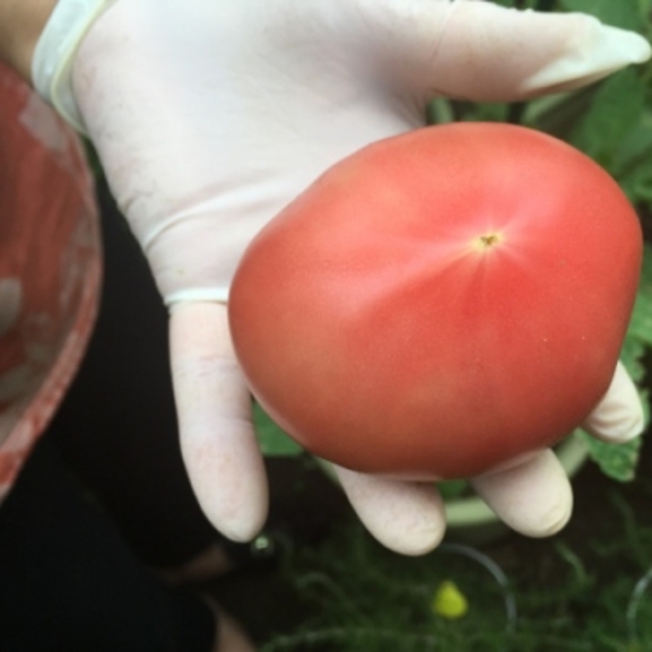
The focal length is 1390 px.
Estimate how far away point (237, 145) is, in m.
0.401
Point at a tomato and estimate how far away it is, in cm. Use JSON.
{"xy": [439, 301], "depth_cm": 31.3}
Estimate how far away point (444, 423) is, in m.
0.318
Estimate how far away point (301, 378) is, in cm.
32.4
